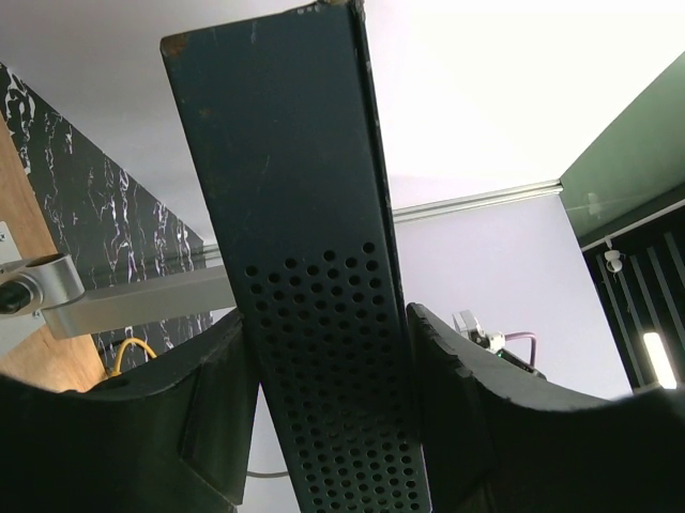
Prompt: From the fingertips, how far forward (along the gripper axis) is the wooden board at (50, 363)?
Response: 95mm

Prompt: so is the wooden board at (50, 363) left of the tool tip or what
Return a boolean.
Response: True

